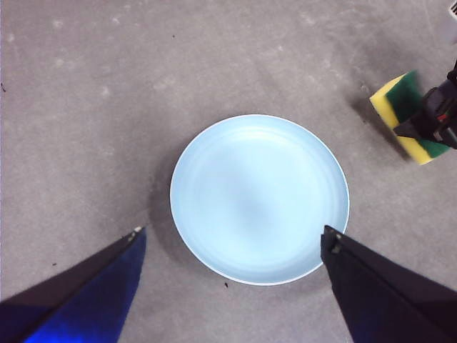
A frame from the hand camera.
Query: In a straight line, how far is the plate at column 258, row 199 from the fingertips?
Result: 25.1cm
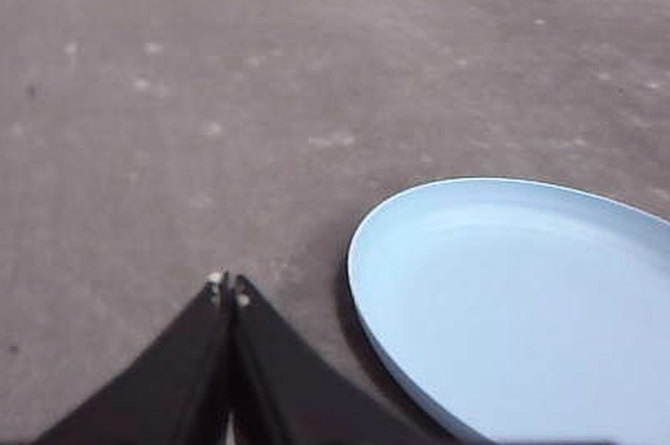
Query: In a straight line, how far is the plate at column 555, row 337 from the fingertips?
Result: 25.6cm
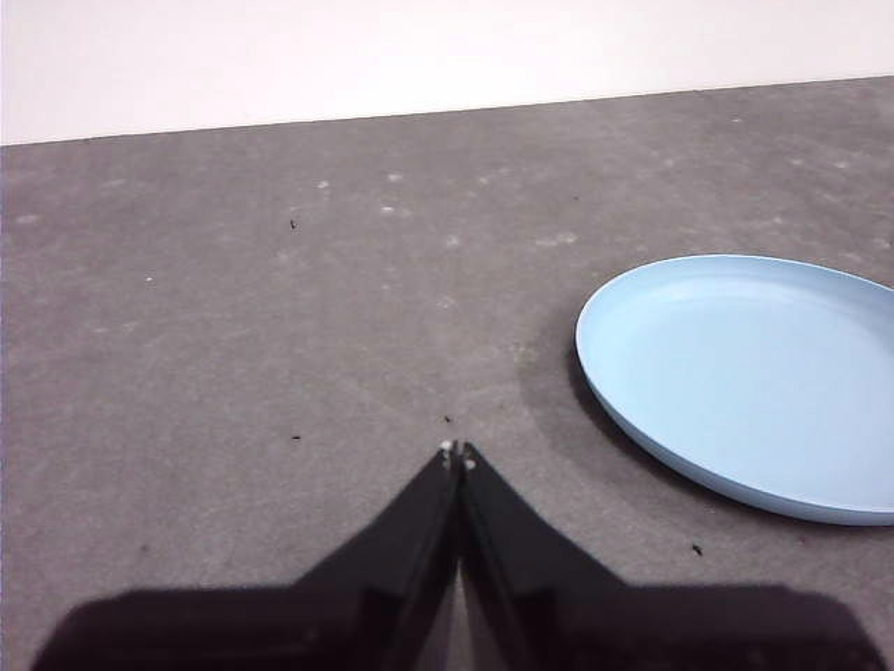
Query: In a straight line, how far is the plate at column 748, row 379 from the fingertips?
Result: 24.5cm
